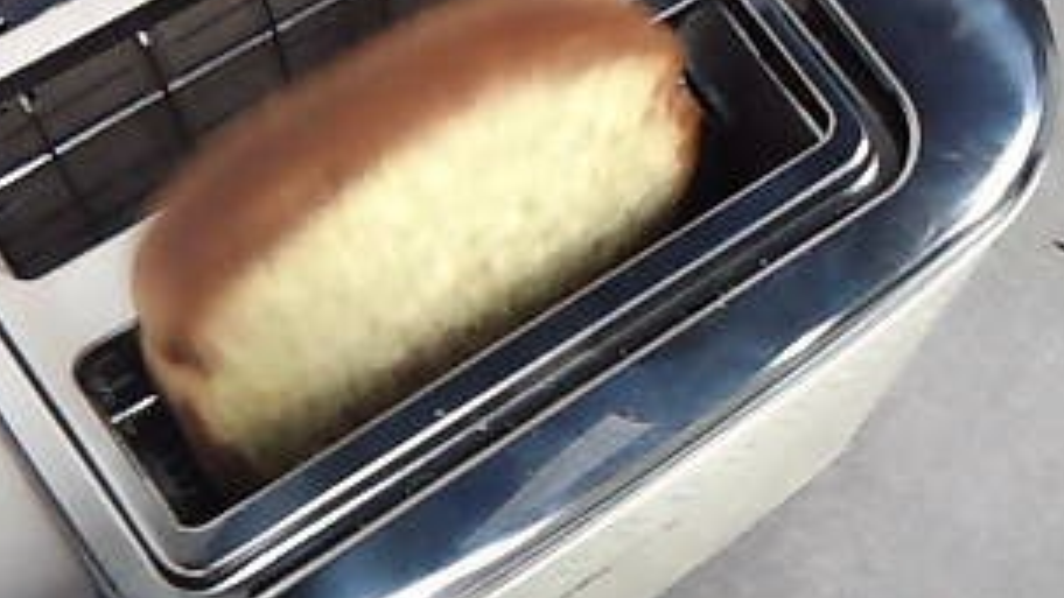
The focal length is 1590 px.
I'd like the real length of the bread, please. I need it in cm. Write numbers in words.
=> ten centimetres
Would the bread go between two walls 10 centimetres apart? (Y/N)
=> Y
